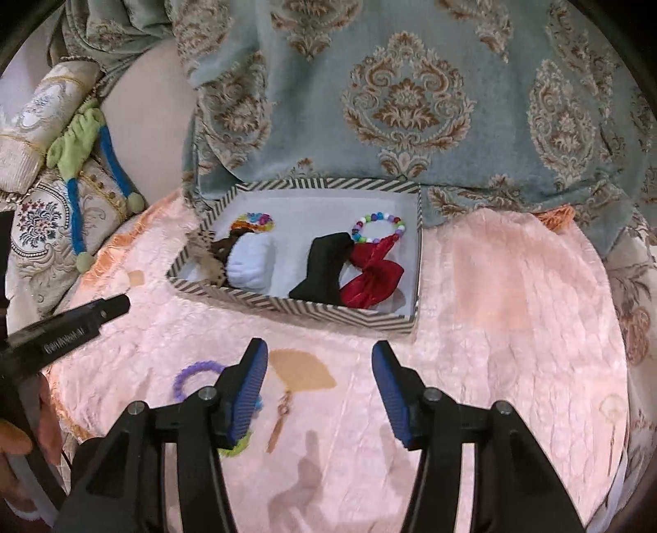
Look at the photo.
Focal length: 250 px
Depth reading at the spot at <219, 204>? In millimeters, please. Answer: Close to 405 mm.
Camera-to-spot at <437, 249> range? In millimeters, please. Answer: Close to 304 mm.
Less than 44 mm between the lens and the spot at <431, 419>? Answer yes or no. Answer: no
